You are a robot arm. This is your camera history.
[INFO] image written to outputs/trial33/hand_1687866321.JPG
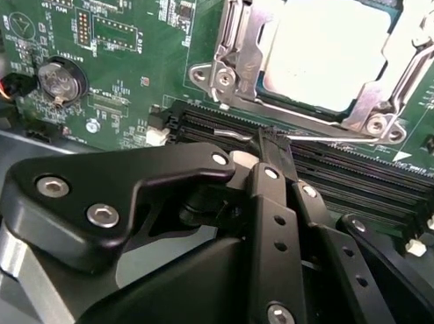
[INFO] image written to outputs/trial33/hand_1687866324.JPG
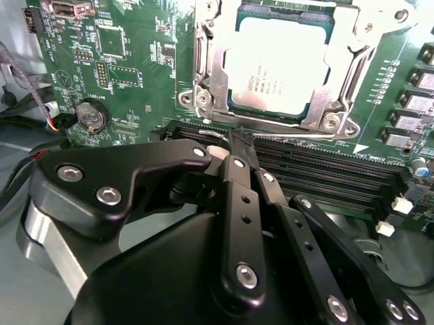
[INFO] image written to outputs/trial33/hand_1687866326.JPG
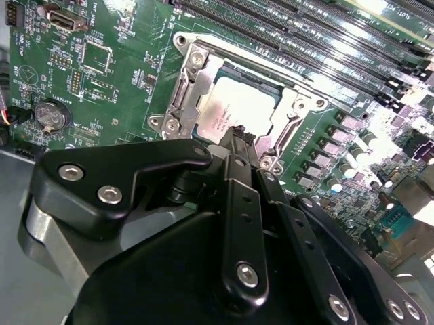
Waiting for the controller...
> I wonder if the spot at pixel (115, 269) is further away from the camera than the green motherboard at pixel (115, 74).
No
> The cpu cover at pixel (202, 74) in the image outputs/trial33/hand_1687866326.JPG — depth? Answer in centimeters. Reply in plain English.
That's 15.8 cm.
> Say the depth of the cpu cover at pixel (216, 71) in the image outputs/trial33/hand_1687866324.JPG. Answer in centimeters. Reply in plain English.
About 13.8 cm from the camera.
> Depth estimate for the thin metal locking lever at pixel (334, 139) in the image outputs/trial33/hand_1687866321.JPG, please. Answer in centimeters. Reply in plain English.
16.3 cm from the camera.
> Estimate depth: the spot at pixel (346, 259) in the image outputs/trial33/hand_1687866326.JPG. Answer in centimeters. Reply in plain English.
Approximately 9.5 cm.
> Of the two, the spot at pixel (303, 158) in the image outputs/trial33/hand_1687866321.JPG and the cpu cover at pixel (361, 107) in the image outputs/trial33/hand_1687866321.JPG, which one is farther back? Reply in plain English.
It's the spot at pixel (303, 158) in the image outputs/trial33/hand_1687866321.JPG.
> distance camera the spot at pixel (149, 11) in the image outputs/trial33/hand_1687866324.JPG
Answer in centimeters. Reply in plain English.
13.5 cm from the camera.
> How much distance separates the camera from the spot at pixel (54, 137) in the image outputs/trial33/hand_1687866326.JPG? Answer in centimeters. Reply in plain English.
Somewhere near 19.4 cm.
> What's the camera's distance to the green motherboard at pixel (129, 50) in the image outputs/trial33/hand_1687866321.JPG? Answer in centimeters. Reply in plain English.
Somewhere near 16.1 cm.
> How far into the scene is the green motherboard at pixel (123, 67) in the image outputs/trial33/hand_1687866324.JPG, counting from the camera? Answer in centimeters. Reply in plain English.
15.8 cm, roughly.
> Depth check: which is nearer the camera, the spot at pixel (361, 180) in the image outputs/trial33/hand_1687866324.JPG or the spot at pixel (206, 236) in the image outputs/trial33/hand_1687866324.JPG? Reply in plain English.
The spot at pixel (206, 236) in the image outputs/trial33/hand_1687866324.JPG, I think.
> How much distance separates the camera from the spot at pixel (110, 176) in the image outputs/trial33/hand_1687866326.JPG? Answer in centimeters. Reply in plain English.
The depth is 7.8 cm.
